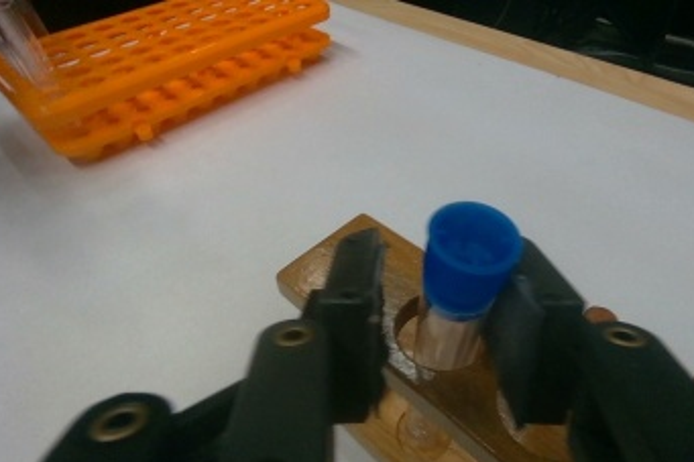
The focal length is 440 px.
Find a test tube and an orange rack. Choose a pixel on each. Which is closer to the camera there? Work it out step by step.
Test tube: at (473, 249), depth ≈ 6.9 cm
Orange rack: at (149, 66), depth ≈ 30.5 cm
Compare the depths: 6.9 < 30.5
Closer to the camera: test tube
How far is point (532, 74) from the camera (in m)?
0.38
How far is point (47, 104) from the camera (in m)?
0.27
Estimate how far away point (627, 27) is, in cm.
162.0
